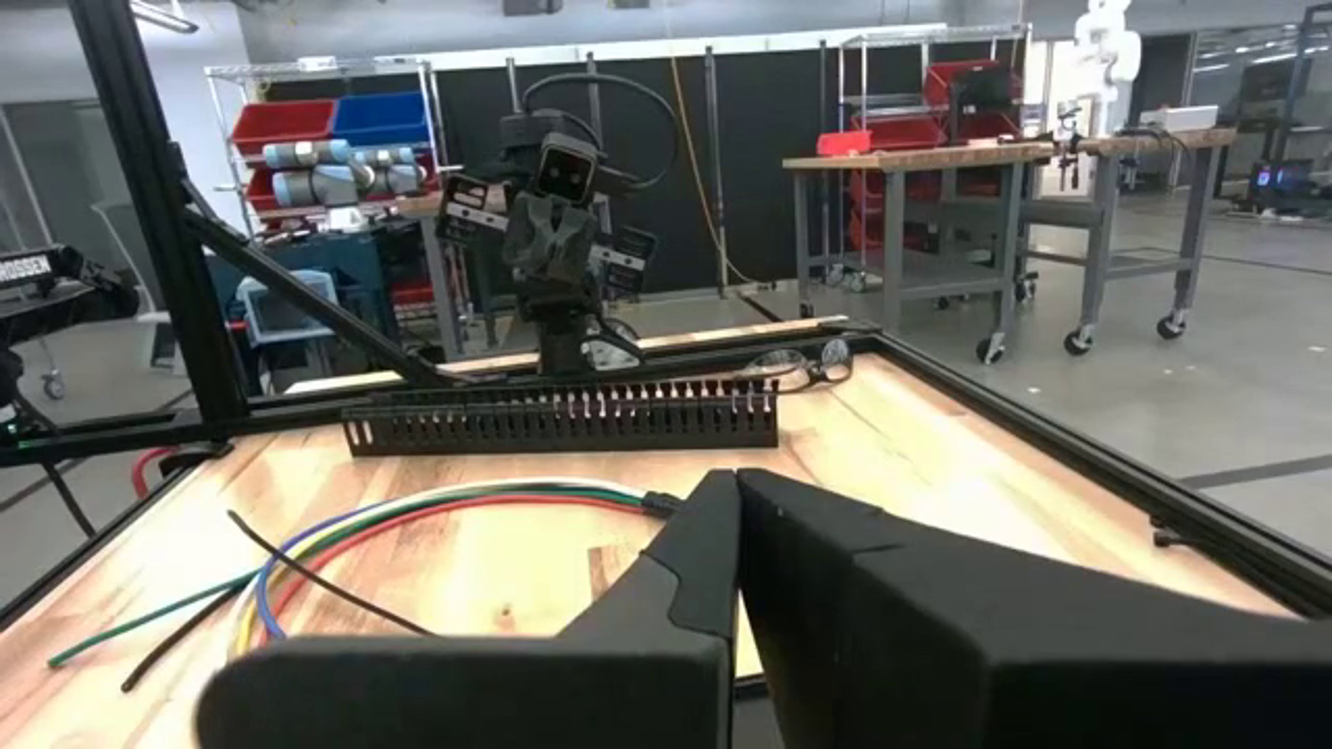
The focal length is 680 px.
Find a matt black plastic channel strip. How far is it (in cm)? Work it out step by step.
Position in the image: (687, 415)
Edges: (344, 422), (774, 412)
Size in the image = √((774 − 344)² + (422 − 412)²) = 430 px
Physical size ≈ 40.5 cm
Depth = focal length × physical size ÷ size in the image = 680 × 40.5 ÷ 430 = 64.0 cm
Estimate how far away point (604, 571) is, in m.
0.423
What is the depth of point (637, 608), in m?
0.062
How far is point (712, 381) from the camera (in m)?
0.606
